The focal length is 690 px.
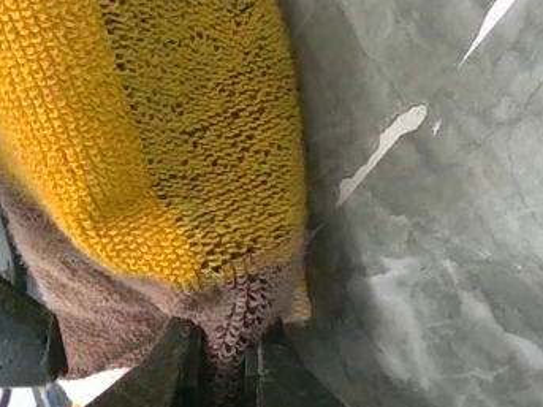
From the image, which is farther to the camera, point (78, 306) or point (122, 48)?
point (78, 306)

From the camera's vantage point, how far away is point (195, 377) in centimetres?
10.2

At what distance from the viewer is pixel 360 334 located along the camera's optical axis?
5.35 inches

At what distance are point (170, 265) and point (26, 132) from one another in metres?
0.032

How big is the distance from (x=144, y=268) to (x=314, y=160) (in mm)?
41

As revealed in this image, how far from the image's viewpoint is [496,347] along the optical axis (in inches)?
4.15

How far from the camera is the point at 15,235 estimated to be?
14.6cm

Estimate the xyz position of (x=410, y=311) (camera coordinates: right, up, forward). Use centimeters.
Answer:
(2.5, -1.9, 12.2)

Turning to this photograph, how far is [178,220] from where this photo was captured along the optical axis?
11.9cm

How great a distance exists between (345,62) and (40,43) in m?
0.053

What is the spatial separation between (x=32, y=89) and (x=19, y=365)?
4.5 cm

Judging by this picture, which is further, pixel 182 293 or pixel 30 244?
pixel 30 244

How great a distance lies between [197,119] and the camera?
0.118 metres

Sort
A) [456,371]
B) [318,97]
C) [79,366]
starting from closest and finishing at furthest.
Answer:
[456,371]
[318,97]
[79,366]

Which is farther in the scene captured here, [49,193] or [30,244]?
[30,244]

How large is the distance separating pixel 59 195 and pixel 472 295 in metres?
0.070

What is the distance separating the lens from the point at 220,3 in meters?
0.118

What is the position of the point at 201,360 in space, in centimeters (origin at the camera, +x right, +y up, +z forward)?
(-1.1, -2.5, 10.9)

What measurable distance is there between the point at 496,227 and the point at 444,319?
0.068 feet

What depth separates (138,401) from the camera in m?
0.088

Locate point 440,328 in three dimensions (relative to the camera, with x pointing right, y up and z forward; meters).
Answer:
(0.029, -0.021, 0.115)

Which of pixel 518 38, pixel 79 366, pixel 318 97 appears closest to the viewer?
pixel 518 38

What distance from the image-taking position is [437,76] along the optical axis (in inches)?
4.21
